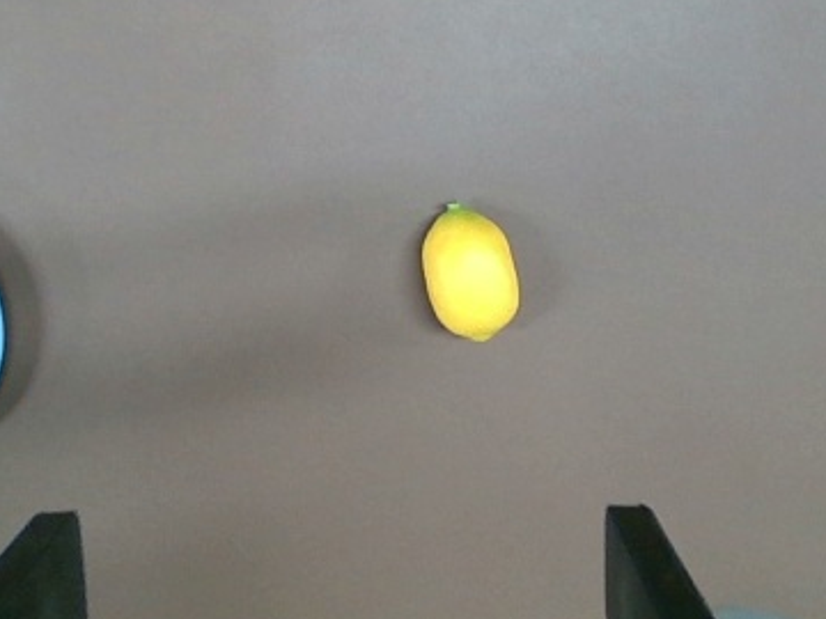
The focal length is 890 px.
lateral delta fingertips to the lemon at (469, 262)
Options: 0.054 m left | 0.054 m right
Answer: 0.054 m right
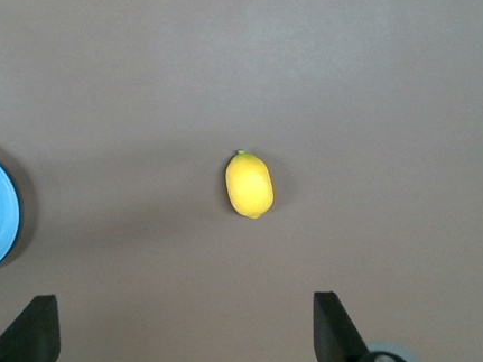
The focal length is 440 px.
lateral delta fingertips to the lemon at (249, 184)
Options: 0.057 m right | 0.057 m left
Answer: 0.057 m right
